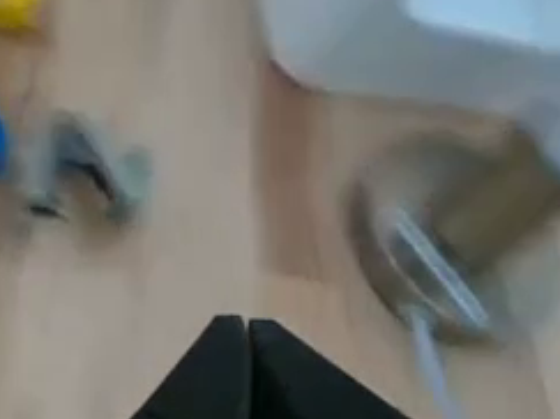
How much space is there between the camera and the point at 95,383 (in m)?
0.246

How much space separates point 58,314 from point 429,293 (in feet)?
0.478

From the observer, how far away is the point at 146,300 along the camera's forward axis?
0.883 feet

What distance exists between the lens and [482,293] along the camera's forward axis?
1.043 ft

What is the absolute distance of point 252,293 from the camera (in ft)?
0.952

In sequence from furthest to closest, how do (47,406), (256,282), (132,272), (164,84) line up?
(164,84) → (256,282) → (132,272) → (47,406)

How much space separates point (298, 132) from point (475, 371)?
0.414ft

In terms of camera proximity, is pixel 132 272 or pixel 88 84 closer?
pixel 132 272

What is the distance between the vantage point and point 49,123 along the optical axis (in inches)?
11.33

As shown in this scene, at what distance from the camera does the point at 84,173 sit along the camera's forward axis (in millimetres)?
284

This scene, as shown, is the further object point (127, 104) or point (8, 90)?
point (127, 104)

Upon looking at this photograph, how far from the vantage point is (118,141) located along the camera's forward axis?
0.297 m

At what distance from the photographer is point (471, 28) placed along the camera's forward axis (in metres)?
0.333

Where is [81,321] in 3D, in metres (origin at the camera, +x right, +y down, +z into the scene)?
(-0.069, 0.039, 0.254)

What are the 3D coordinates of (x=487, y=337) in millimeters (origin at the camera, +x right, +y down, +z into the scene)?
(81, 51, 312)

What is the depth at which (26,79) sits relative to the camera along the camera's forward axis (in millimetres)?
293

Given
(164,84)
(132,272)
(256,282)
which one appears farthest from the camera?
(164,84)

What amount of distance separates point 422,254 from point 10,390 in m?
0.170

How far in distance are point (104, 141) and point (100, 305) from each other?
64 millimetres

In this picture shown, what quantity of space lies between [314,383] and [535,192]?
226 millimetres

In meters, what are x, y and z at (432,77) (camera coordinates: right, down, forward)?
(0.069, -0.062, 0.363)

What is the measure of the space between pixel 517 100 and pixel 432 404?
0.551 ft
